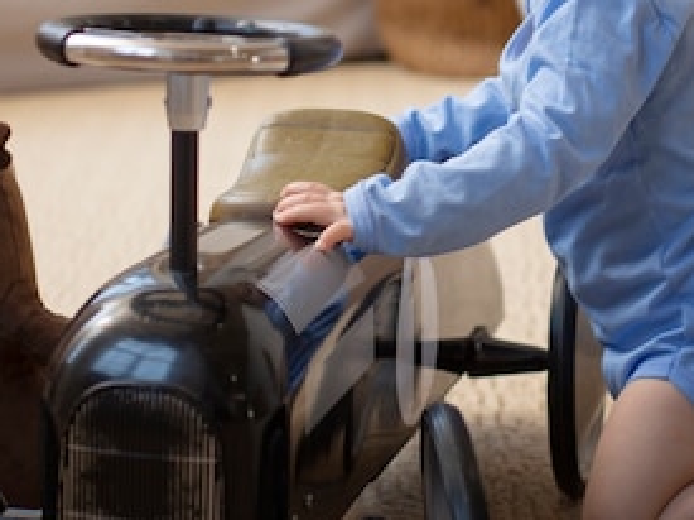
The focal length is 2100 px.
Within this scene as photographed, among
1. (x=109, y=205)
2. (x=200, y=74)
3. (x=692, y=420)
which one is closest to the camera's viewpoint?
(x=200, y=74)

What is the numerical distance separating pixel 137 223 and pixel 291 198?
109 cm

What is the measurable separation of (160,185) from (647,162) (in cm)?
128

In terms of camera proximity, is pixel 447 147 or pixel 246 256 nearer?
pixel 246 256

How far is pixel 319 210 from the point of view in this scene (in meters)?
1.18

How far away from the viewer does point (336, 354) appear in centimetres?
118

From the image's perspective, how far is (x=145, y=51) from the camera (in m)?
1.01

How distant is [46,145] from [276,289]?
161cm

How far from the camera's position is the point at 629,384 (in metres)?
1.27

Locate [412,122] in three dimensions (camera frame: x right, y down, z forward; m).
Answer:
(0.04, -0.09, 1.38)

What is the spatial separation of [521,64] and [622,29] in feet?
0.23

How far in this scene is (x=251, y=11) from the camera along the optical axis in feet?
10.4

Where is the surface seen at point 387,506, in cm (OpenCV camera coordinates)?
(3, 17, 145)

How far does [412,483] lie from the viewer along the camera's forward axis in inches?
58.5

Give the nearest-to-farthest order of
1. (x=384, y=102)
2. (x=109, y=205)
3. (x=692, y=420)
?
(x=692, y=420) < (x=109, y=205) < (x=384, y=102)

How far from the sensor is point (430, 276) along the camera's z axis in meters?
1.39

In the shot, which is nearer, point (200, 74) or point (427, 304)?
point (200, 74)

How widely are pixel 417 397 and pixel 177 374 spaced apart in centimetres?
36

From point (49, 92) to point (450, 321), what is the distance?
5.59 ft

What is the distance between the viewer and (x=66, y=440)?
1070 mm

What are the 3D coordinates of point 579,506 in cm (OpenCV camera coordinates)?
(16, 17, 145)

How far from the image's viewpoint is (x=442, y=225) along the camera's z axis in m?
1.13

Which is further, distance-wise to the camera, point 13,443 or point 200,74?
point 13,443
